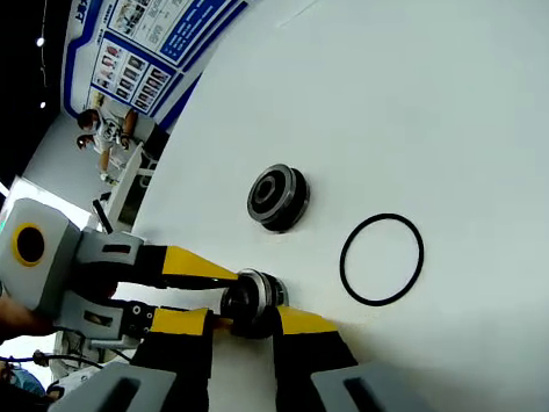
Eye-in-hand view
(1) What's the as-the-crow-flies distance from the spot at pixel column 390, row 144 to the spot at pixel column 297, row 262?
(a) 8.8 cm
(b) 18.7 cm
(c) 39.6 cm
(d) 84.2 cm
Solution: (a) 8.8 cm
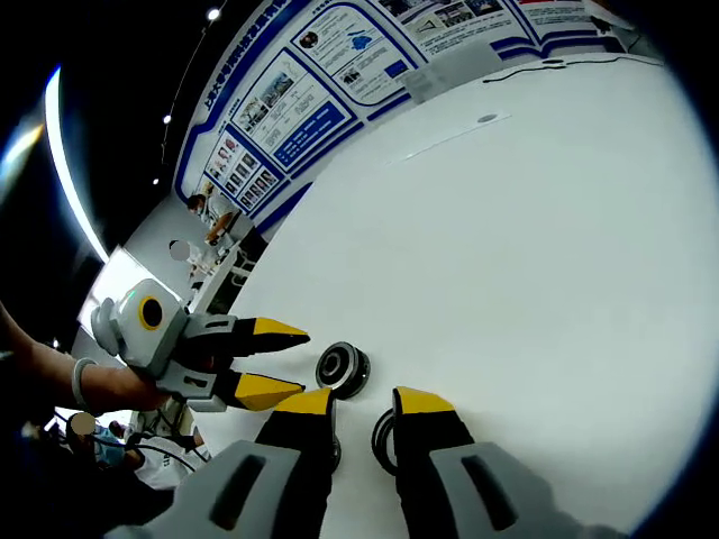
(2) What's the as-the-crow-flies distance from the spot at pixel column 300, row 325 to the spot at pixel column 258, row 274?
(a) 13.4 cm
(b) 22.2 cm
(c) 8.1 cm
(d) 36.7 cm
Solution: (d) 36.7 cm
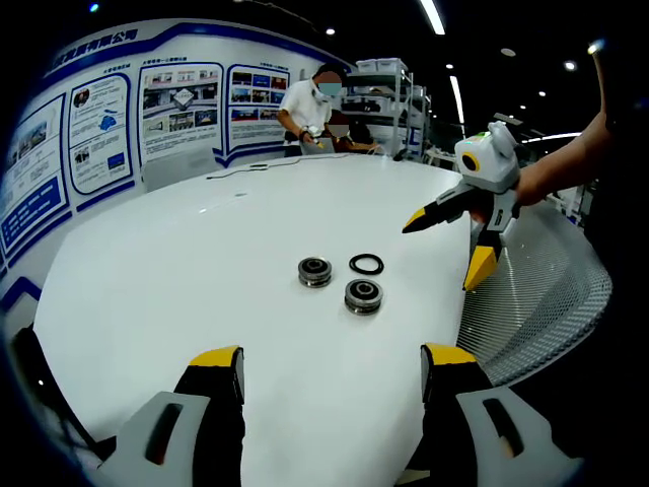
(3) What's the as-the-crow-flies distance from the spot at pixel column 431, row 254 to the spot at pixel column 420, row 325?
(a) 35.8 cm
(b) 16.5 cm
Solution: (b) 16.5 cm
